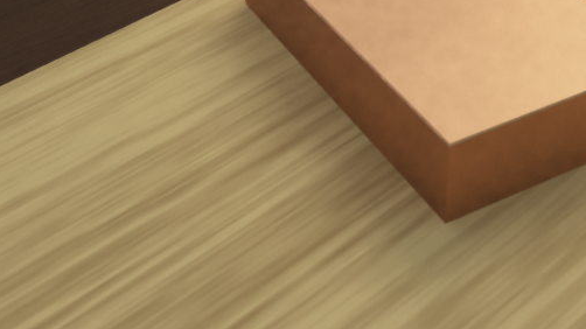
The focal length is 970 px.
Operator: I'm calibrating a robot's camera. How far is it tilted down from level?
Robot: 41°
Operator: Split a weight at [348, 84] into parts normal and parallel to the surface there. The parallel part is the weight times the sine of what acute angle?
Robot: 90°
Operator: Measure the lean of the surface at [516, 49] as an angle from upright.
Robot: 90°
